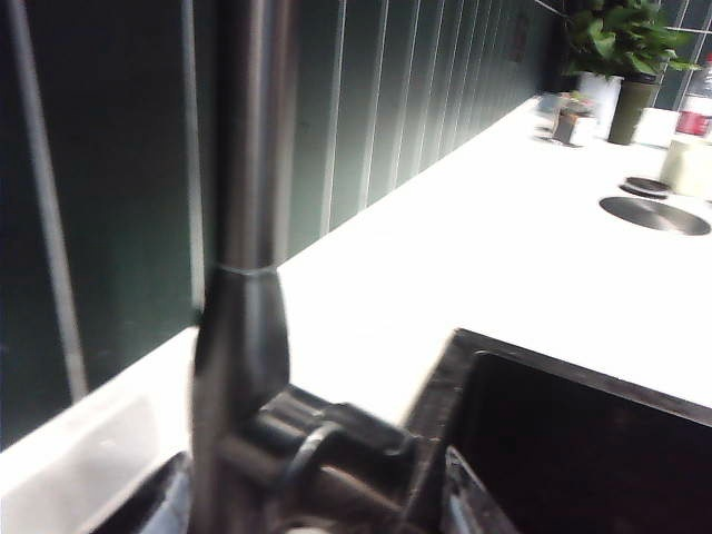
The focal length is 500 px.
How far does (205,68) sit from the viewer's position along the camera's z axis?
0.24 meters

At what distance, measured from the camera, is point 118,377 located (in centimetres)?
24.9

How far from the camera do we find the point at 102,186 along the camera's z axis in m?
0.21

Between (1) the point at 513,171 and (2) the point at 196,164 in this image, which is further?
(1) the point at 513,171

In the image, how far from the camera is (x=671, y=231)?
71.9cm

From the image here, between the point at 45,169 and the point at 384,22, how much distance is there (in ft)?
1.03

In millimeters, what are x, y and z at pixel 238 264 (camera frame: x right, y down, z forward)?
(-43, -1, 170)

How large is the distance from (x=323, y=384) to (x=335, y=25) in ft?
0.80

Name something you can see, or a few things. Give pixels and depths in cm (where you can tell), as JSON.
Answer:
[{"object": "white countertop", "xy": [501, 256], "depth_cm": 58.0}, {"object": "sink", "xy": [579, 446], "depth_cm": 38.8}, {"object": "faucet", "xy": [247, 167], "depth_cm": 15.6}, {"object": "potted plant", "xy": [623, 46], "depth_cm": 143.6}, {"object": "tabletop", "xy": [534, 256], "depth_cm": 59.1}, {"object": "red-labelled container", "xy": [698, 115]}]

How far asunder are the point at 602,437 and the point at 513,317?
0.400ft

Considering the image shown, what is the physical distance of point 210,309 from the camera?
0.18 meters

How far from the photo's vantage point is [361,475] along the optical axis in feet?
0.55

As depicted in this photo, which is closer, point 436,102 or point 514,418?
point 514,418

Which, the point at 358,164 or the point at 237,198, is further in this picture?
the point at 358,164

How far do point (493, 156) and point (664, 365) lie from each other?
70.2cm

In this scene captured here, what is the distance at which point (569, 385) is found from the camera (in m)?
0.38

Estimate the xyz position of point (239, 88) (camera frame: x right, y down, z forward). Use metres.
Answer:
(-0.036, -0.052, 0.146)

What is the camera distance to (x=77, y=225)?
0.20 m
